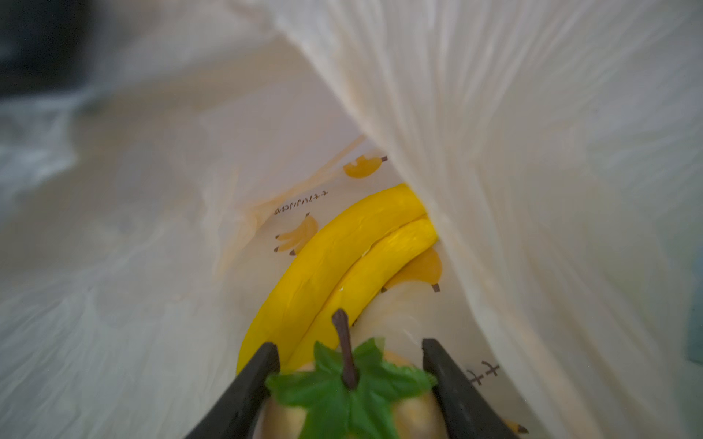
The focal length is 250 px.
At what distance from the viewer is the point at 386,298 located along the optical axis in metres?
0.220

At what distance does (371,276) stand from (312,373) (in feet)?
0.440

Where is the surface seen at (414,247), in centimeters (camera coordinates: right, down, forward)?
(5.7, 2.8, 20.9)

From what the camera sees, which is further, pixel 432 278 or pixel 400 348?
pixel 432 278

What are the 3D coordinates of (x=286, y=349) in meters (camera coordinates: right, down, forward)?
(-0.041, 0.088, 0.169)

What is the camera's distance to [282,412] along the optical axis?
0.219 ft

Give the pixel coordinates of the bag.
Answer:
(532, 152)

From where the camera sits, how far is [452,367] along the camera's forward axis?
7.2 centimetres

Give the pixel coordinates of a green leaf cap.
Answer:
[342,391]

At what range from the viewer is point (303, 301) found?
0.180 meters

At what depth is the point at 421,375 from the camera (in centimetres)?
7.3

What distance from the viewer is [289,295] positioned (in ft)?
0.583

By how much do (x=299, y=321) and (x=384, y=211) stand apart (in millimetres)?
101

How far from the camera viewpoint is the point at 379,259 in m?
0.204

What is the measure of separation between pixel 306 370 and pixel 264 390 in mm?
14

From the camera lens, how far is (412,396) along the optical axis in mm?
68

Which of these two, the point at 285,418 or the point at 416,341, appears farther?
the point at 416,341

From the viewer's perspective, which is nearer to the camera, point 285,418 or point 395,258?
point 285,418

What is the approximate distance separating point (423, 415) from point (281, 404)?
3.9cm
